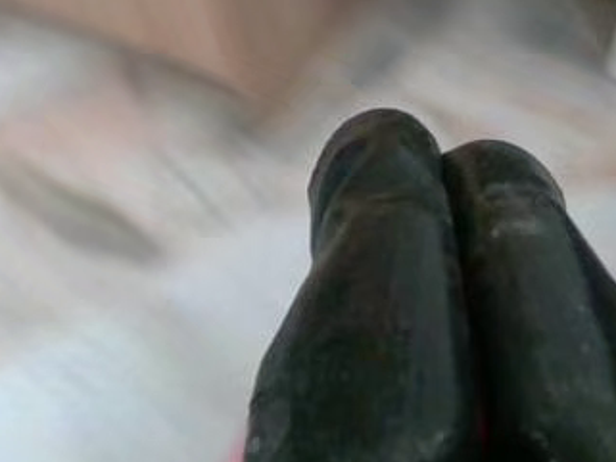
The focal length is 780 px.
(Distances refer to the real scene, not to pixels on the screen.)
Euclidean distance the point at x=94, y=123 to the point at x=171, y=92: 9.8 centimetres.
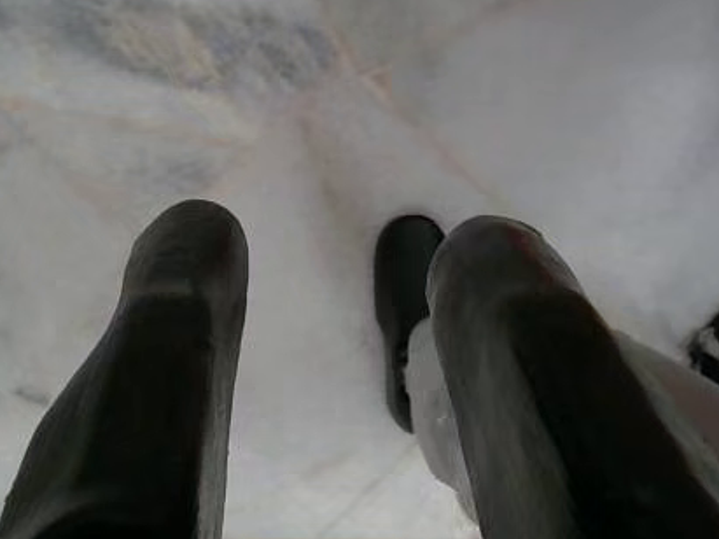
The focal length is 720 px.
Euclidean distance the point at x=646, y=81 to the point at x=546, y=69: 9.1 centimetres.
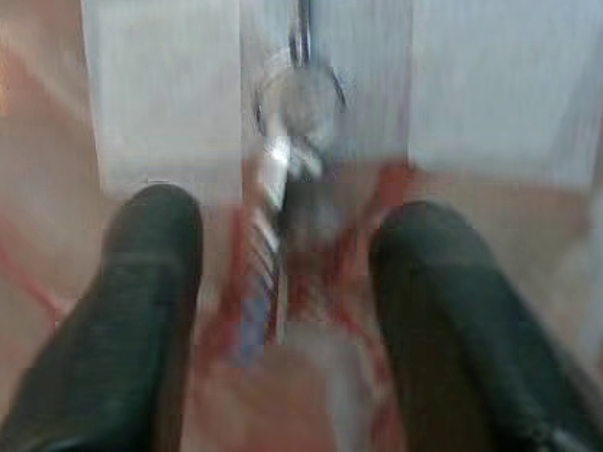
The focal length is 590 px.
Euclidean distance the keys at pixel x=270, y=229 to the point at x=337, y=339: 3.1 centimetres.
